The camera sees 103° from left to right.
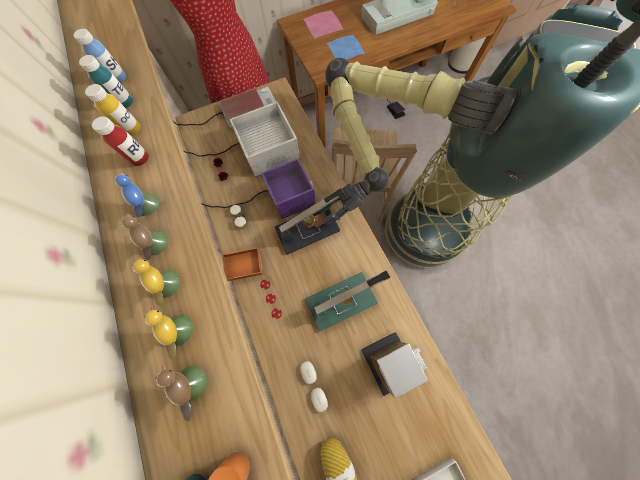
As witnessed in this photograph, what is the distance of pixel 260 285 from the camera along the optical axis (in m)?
0.999

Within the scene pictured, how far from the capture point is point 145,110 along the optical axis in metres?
0.550

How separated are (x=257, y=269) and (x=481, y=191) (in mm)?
964

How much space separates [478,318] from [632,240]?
1.334 meters

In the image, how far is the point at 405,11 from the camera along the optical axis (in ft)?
5.072

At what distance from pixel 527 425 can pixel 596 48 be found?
1.908m

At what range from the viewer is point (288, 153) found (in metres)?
1.111

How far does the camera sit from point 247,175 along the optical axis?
45.91 inches

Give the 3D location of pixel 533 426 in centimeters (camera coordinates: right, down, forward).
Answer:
(128.1, 111.9, 154.5)

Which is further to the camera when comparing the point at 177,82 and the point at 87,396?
the point at 177,82

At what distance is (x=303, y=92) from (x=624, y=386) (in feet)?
10.120

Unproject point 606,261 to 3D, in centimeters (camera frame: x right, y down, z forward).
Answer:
(205.4, 15.4, 184.6)

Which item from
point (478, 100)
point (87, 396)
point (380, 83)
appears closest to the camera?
point (87, 396)

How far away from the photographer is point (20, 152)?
37.5 cm

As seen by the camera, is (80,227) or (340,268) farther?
(340,268)

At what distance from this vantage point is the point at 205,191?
45.13 inches

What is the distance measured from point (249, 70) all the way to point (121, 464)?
61.90 inches

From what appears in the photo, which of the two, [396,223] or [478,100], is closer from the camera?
[478,100]

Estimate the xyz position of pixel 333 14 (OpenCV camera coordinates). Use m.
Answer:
(0.087, -1.454, 1.660)

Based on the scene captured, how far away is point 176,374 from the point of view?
0.344 m

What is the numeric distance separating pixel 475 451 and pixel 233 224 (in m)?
1.163

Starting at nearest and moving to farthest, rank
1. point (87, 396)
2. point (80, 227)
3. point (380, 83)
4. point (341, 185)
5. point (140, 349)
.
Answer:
point (87, 396) < point (140, 349) < point (80, 227) < point (380, 83) < point (341, 185)

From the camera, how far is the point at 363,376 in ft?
2.927
